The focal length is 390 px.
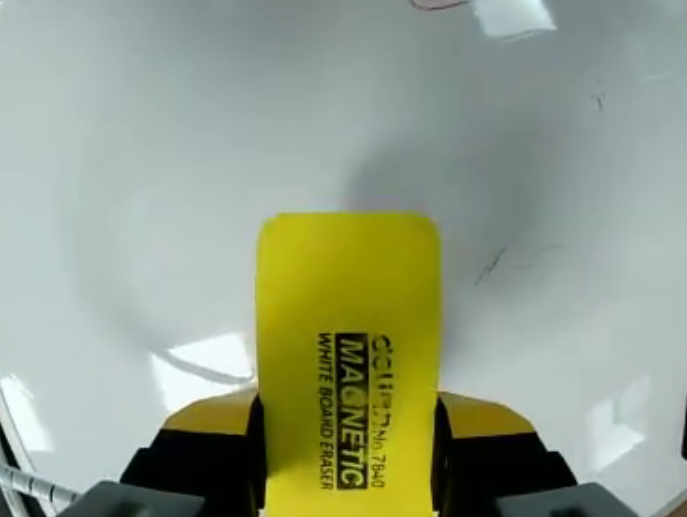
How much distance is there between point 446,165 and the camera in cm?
19.1

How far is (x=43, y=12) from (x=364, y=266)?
30.3 centimetres

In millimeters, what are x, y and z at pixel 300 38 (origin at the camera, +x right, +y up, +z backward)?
(-24, 118, -188)

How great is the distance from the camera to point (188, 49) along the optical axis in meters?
0.19

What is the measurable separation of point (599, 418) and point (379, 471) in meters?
0.19

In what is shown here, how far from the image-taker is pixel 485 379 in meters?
0.19

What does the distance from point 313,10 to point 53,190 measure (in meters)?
0.19

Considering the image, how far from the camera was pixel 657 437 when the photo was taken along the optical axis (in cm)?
19.7

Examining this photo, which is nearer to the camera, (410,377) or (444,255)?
(410,377)

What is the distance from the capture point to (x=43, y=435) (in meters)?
0.19

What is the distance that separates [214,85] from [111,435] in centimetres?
21.2

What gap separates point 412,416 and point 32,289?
231mm

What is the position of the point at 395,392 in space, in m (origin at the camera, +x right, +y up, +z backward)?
(0.013, -0.033, -0.092)

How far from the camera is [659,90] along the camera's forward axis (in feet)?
0.63

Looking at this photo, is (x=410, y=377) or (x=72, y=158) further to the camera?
(x=72, y=158)

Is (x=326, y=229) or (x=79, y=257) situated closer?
(x=326, y=229)

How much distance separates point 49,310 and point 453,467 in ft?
0.76

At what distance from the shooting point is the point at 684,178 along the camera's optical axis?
193 millimetres

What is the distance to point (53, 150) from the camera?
187 millimetres

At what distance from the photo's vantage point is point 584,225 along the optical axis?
19.2cm

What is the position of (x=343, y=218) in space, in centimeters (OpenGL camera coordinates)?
(0.0, 1.0, -9.5)
